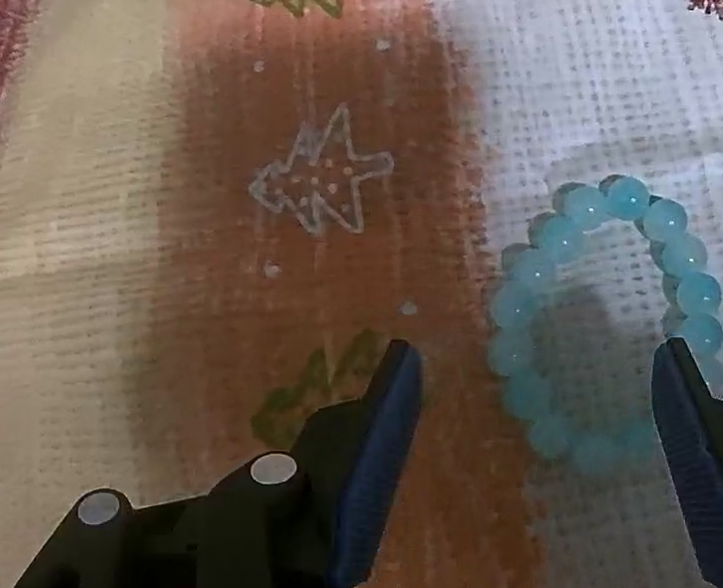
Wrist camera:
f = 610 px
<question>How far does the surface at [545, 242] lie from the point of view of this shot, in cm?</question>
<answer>15 cm</answer>
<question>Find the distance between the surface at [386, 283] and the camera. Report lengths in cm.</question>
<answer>16 cm</answer>
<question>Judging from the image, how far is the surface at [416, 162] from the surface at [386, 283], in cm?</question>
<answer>3 cm</answer>
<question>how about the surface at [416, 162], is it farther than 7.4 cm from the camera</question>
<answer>yep</answer>
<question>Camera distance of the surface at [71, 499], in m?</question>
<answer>0.16 m</answer>
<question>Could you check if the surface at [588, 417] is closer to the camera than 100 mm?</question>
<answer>nope</answer>
